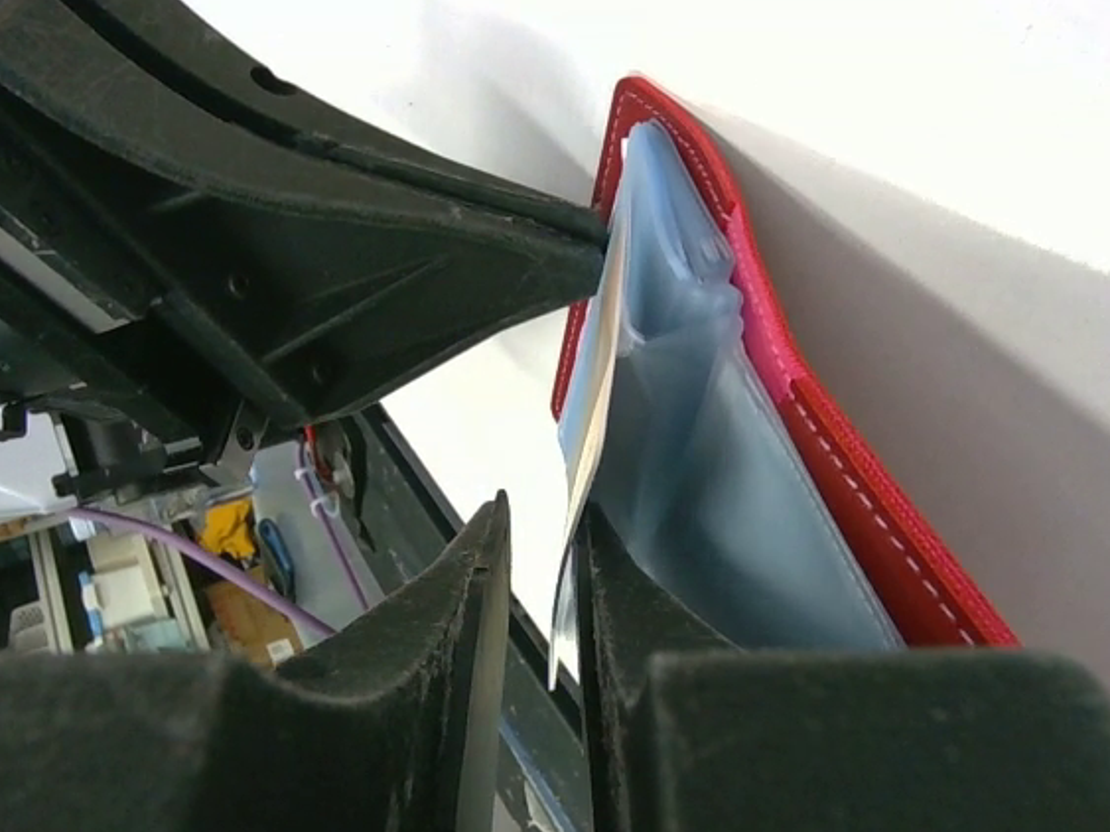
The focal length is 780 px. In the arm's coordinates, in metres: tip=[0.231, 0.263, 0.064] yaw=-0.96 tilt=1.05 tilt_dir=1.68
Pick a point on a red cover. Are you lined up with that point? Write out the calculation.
Red cover: at (937, 608)
Where the gripper would land if lowered vertically: (735, 446)
Gap right in the image ≈ 0.068 m
Gap up in the image ≈ 0.013 m (as if seen from straight overhead; perspective puts the point's pixel below the landing spot)
Image right, in the arm's axes = (cos(yaw), sin(yaw)) = (cos(-0.96), sin(-0.96)) = (0.574, -0.819)
Image up, in the arm's axes = (-sin(yaw), cos(yaw)) = (0.819, 0.574)
Move = gap right · image right + gap up · image up = 0.068 · (0.574, -0.819) + 0.013 · (0.819, 0.574) = (0.050, -0.048) m
Goal = tip + move = (0.231, 0.263) + (0.050, -0.048) = (0.281, 0.215) m
Distance to move = √(0.050² + (-0.048)²) = 0.069 m
Lined up (within 0.02 m)? 0.069 ≥ 0.02, so no
